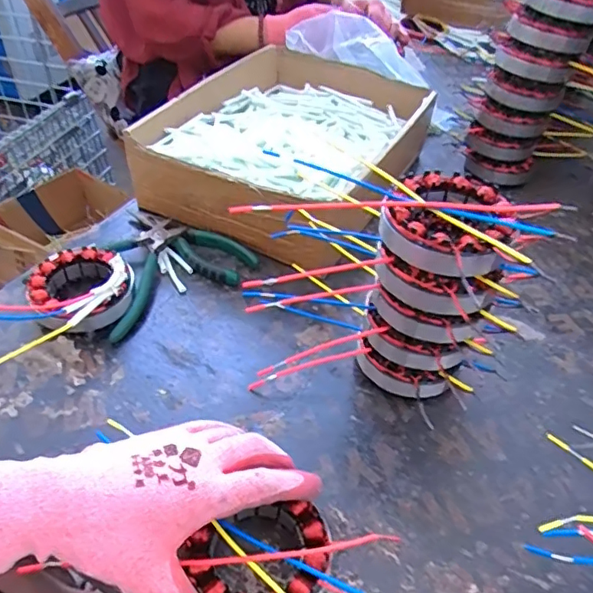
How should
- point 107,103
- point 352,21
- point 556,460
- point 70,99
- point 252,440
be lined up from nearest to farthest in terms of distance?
point 252,440
point 556,460
point 352,21
point 107,103
point 70,99

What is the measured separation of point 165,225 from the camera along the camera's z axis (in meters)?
0.558

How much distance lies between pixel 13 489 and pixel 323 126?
0.546 meters

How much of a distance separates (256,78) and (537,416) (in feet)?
1.721

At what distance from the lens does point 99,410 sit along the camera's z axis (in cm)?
42.0

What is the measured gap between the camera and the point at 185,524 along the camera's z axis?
0.291 m

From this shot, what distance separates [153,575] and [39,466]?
3.23 inches

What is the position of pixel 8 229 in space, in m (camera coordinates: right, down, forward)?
(-0.558, -0.130, 1.066)

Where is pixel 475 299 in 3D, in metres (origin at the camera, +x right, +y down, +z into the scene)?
(0.116, 0.002, 0.358)

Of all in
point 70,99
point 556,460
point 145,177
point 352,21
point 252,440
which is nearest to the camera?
point 252,440

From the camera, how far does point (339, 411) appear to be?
0.434 meters

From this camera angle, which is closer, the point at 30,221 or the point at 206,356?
the point at 206,356

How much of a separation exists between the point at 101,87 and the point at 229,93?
51.3 centimetres

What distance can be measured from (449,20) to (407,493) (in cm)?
102.6

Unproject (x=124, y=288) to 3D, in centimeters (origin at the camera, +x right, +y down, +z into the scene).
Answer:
(-14.8, -0.7, 47.5)

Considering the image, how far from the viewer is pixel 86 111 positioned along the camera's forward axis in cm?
129.3

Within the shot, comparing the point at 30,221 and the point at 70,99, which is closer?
the point at 30,221

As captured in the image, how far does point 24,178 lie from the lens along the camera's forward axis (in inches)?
46.23

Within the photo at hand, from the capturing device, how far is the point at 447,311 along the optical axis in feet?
1.199

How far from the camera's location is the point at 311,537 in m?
0.332

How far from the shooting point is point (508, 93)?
628mm

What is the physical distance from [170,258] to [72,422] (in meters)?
0.188

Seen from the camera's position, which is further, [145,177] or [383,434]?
[145,177]
